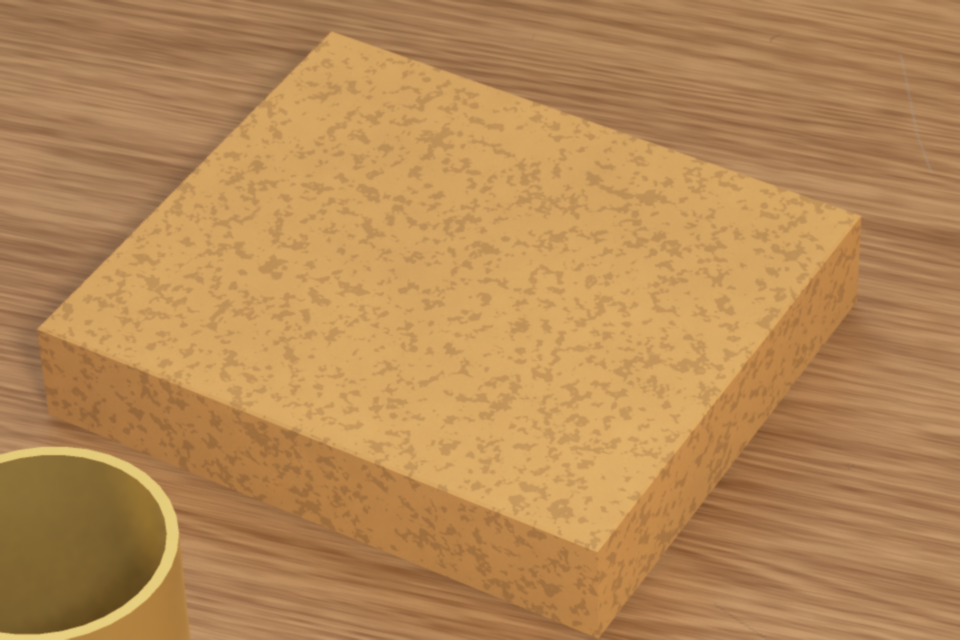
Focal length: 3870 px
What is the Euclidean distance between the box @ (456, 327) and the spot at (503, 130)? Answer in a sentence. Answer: The actual distance between the box @ (456, 327) and the spot at (503, 130) is close to 89 mm.
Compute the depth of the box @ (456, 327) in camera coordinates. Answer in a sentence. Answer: Looking through the camera, the box @ (456, 327) is about 1096 mm away.
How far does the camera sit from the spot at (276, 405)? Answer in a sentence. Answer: From the viewpoint of this photo, the spot at (276, 405) is 1074 mm away.
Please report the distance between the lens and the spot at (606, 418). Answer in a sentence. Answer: The spot at (606, 418) is at a depth of 1067 mm.
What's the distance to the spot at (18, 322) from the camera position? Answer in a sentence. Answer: The spot at (18, 322) sits 1155 mm from the camera.
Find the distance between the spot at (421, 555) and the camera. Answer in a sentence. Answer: From where the picture was taken, the spot at (421, 555) is about 1071 mm away.
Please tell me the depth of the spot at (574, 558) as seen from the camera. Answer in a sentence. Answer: In this image, the depth of the spot at (574, 558) is roughly 1036 mm.
